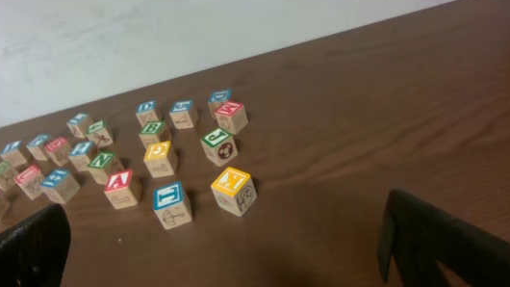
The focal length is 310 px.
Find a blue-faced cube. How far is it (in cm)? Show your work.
Position in the image: (59, 185)
Endpoints: (49, 175), (71, 197)
Apparent span = √((71 − 49)² + (197 − 175)²) = 31 px
Real span ≈ 4.0 cm
Depth = focal length × real span / apparent span = 310 × 4.0 / 31 = 40.0 cm
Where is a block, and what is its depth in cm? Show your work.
Position in the image: (234, 191)
Endpoints: (219, 176), (249, 205)
Apparent span = √((249 − 219)² + (205 − 176)²) = 42 px
Real span ≈ 4.1 cm
Depth = focal length × real span / apparent span = 310 × 4.1 / 42 = 30.3 cm
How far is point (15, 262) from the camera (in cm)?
7.2
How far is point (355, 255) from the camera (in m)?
0.240
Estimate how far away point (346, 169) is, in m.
0.315
